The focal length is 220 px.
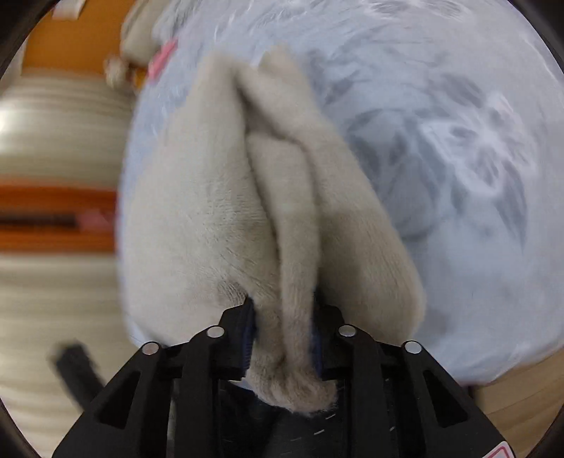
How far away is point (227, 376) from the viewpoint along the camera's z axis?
0.215 ft

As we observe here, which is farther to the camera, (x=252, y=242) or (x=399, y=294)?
(x=252, y=242)

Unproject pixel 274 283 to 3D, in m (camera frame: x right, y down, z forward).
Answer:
(-0.004, 0.022, 0.104)

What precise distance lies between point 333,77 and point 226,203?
0.406ft

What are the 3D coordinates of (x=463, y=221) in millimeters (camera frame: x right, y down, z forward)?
(87, -7, 80)

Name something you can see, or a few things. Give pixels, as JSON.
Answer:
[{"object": "folded sweater", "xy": [219, 218]}]

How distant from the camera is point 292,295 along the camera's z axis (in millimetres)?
96

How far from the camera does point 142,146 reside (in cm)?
50.5

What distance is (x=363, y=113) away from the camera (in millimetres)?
116

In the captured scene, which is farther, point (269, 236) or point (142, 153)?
point (142, 153)

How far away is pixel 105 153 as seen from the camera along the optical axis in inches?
47.47

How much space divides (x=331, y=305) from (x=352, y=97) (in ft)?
0.433

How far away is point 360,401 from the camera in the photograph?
1.79 inches

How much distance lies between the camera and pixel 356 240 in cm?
9.5

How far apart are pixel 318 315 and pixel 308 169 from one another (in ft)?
0.231

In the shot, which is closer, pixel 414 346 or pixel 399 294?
pixel 414 346

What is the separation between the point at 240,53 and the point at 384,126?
250mm

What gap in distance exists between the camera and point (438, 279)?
8.7 cm
